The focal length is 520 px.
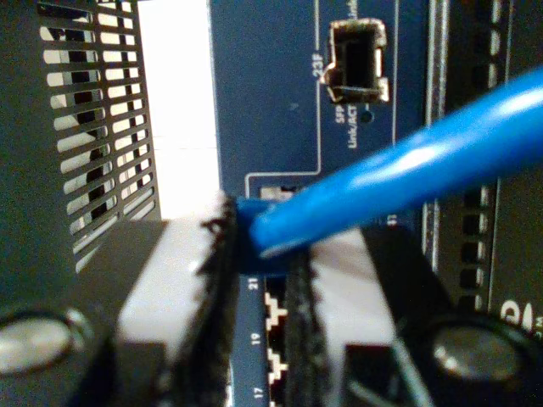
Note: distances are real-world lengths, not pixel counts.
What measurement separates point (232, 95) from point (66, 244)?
28.2cm

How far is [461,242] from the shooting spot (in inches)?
4.10

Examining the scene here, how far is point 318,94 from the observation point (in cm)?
10.6

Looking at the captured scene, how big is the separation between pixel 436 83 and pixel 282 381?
7.7cm

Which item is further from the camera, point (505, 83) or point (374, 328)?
point (505, 83)

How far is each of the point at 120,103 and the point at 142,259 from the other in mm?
393

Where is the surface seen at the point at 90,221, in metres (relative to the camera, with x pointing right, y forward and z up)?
(-0.140, 0.387, -0.015)

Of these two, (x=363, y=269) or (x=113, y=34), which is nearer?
(x=363, y=269)

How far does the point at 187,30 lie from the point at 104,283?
0.490 meters

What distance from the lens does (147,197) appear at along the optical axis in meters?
0.512

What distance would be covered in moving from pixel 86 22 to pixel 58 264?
0.179 m

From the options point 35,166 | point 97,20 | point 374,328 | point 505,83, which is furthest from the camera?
point 97,20

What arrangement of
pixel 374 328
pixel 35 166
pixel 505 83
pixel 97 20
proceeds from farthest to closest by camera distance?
pixel 97 20, pixel 35 166, pixel 505 83, pixel 374 328

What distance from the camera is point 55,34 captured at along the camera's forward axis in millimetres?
336

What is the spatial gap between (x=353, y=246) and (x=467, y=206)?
1.21 inches

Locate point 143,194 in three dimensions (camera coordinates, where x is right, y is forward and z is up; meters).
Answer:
(-0.130, 0.504, 0.007)

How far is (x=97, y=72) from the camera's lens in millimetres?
399

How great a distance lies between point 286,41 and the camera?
104 mm

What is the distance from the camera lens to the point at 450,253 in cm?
10.5

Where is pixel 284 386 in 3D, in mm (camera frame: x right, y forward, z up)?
(2, 125, -45)

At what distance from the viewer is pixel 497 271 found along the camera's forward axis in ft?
0.337

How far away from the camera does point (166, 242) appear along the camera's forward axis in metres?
0.084

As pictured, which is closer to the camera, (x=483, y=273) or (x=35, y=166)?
(x=483, y=273)
